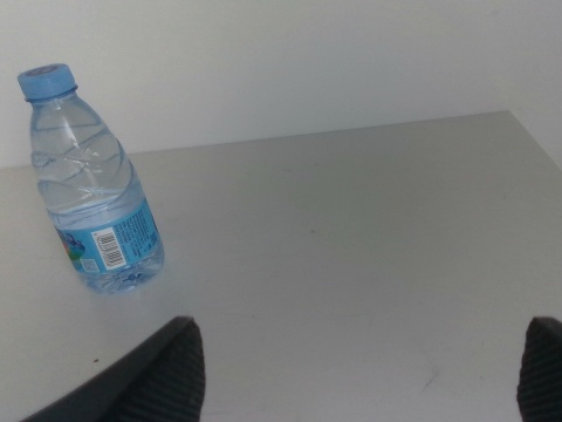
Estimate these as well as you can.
Suppose the image is cut in two down the middle and only the left piece is saved. Is the blue cap near column 48, row 81 in the saved piece? Return JSON.
=> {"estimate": "yes"}
If the gripper swept sideways toward the bottle near column 90, row 183, which of its sides, right or left, would the gripper reach first, as seen from the camera? Return JSON.
=> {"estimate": "right"}
